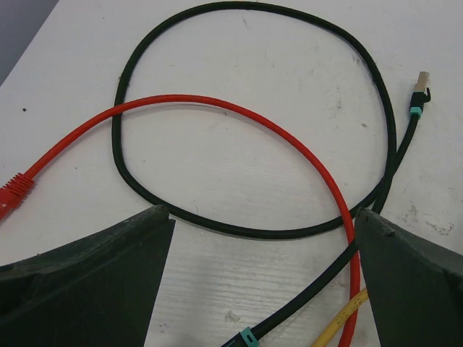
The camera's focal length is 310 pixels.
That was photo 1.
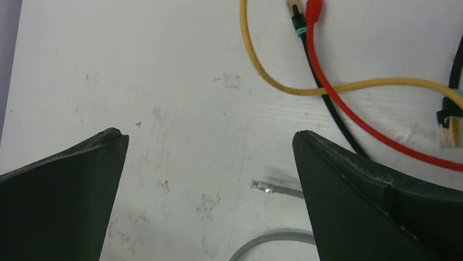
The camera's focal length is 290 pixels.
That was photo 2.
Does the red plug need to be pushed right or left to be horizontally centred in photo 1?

Right

